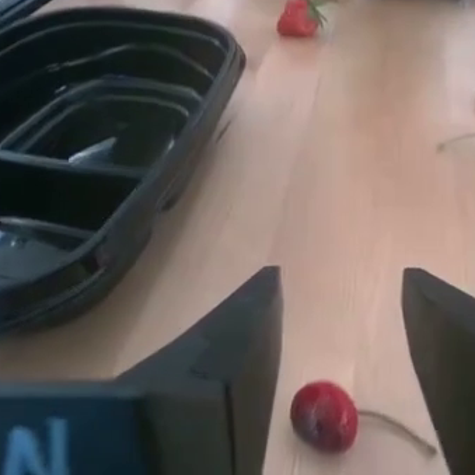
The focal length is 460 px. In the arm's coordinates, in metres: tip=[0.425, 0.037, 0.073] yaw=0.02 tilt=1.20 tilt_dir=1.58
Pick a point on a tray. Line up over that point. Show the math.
Tray: at (28, 167)
Going straight down, the gripper lands at: (317, 427)
Error right in the picture ≈ -0.132 m
Error up in the picture ≈ 0.104 m
Picture right, in the arm's axes = (cos(yaw), sin(yaw)) = (cos(0.02), sin(0.02)) = (1.000, 0.020)
Picture up, in the arm's axes = (-sin(yaw), cos(yaw)) = (-0.020, 1.000)
Move = error right * picture right + error up * picture up = -0.132 * (1.000, 0.020) + 0.104 * (-0.020, 1.000) = (-0.134, 0.101) m
Goal = tip + move = (0.425, 0.037) + (-0.134, 0.101) = (0.291, 0.138) m
Length of the move = sqrt((-0.134)^2 + 0.101^2) = 0.168 m
Lined up already (within 0.02 m)? 0.168 >= 0.02, so no
